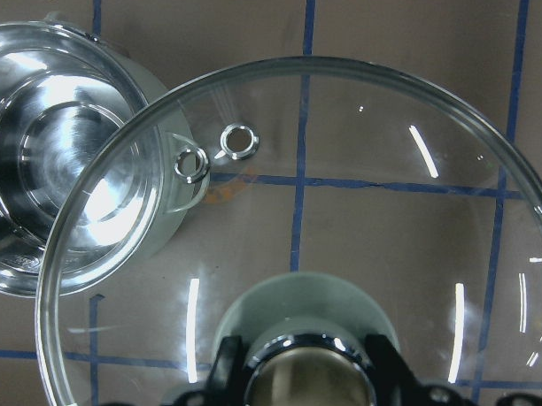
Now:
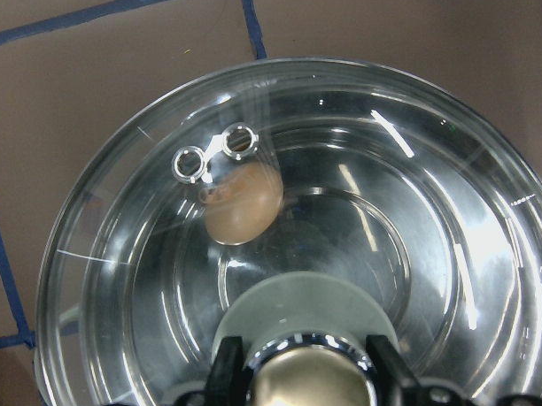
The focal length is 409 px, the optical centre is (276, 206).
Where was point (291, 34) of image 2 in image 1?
[120, 9]
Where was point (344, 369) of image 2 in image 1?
moved
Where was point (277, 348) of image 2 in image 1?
moved
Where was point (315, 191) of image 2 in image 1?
[89, 107]
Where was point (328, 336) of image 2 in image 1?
moved
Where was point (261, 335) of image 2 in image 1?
moved
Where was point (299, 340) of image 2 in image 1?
moved
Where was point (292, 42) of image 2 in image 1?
[120, 14]
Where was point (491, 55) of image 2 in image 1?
[244, 59]
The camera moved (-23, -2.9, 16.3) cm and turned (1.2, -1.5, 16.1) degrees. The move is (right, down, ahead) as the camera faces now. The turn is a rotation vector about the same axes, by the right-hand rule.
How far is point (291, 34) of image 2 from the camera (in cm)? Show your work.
Match in image 1: (120, 9)
Lens distortion: small
Without the rotation = (120, 9) rotated by (-1.2, 1.5, -16.1) degrees = (87, 70)
Disparity in x = 87 - 291 = -204 px
Pixels from centre = 87 - 276 = -189 px
Depth = (focal length · move right - pixels from centre · move ahead) / disparity = (409 · (-23) - (-189) · 16.3) / (-204) = (-9407 - (-3080.7)) / (-204) = -6326.3 / (-204) = 31.0 cm
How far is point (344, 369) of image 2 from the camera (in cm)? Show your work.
Match in image 1: it moved, so can't triangulate
Depth by eye ≈ 13.3 cm
